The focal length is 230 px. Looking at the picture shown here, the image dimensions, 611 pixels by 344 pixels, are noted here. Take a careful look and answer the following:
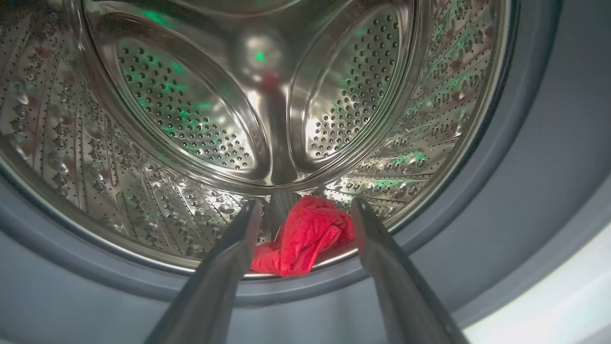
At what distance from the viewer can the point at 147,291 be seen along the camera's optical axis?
0.180 m

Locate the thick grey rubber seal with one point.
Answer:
(525, 166)

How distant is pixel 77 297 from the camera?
0.479 feet

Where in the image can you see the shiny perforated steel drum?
(191, 119)

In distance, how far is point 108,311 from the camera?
0.155 m

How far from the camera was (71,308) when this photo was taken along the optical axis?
0.139 meters

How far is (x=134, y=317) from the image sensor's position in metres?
0.163

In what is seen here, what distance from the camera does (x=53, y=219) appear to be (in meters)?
0.163

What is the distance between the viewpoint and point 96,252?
17.5 centimetres

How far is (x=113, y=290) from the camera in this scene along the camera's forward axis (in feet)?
0.553

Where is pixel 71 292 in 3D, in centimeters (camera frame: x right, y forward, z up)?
(-15.6, 14.6, -8.3)

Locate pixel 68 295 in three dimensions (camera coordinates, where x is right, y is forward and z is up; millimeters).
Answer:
(-155, 142, -84)
